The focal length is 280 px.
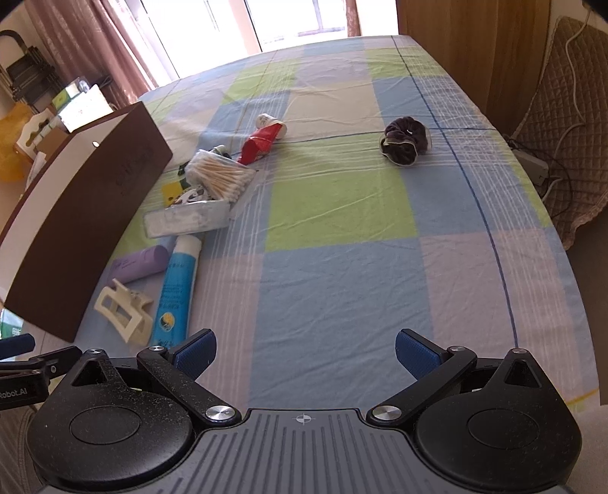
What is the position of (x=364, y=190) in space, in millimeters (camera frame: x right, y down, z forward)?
(65, -79, 296)

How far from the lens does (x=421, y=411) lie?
2.38 inches

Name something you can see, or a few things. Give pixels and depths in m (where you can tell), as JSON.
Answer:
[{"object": "checked cloth", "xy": [341, 266], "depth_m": 0.256}, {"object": "dark scrunchie", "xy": [405, 141], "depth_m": 0.271}, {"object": "quilted chair", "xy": [561, 126]}]

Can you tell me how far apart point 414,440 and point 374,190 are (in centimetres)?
27.5

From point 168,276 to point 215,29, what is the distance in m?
1.911

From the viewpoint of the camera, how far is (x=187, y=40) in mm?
1359

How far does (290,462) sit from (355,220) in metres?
0.254

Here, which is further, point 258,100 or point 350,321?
point 258,100

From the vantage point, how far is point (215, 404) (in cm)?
6.1

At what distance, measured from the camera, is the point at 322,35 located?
2.349m

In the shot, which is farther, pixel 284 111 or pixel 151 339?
pixel 284 111

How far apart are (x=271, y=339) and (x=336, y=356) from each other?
0.187ft

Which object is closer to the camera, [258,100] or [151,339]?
[151,339]

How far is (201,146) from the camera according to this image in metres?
0.416

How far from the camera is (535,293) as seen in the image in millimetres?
195

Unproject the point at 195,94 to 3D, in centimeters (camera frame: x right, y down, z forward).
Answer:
(-25.7, -39.6, 54.9)

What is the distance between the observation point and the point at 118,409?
0.164 ft
